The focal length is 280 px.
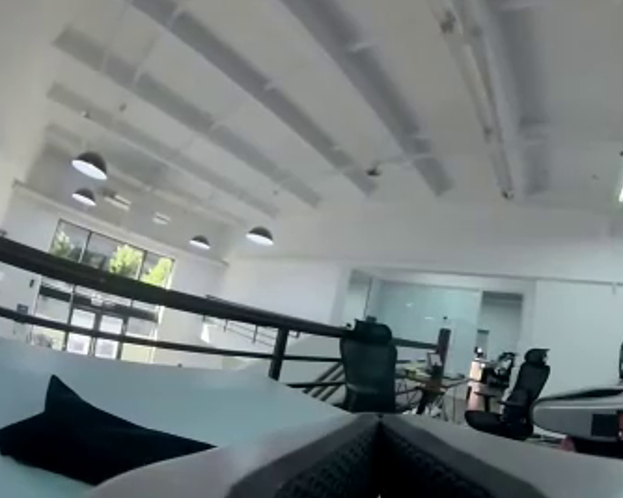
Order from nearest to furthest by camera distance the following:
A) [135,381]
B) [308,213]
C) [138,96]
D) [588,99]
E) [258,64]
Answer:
[135,381] → [588,99] → [258,64] → [138,96] → [308,213]

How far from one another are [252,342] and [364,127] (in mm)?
5321

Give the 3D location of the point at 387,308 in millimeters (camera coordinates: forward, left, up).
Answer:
(5935, -1644, -1320)

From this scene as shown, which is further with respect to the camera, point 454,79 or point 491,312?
point 491,312

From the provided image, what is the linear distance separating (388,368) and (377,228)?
3.707 meters

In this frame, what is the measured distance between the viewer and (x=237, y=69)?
3.406 metres

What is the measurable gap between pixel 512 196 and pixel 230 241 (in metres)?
6.974

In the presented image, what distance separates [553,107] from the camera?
211.4 cm

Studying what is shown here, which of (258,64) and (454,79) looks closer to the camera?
(454,79)

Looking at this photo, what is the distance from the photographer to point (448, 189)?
4.460m

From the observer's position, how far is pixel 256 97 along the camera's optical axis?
12.184 ft

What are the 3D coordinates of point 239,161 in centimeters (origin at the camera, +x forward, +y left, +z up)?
(551.3, 142.2, 170.5)

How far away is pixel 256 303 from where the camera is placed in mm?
6961

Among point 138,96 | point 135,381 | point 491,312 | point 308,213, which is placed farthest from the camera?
point 308,213

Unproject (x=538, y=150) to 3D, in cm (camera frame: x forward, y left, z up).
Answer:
(273.9, -276.1, 133.5)

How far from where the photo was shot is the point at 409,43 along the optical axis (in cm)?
233.9

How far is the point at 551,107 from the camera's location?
2.123 m

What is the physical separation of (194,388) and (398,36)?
3.132 m

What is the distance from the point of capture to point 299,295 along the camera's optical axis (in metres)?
6.025

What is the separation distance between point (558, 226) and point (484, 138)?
5.739ft

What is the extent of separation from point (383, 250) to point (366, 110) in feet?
8.236

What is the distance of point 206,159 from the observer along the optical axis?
5763mm

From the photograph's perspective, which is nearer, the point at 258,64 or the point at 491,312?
the point at 258,64
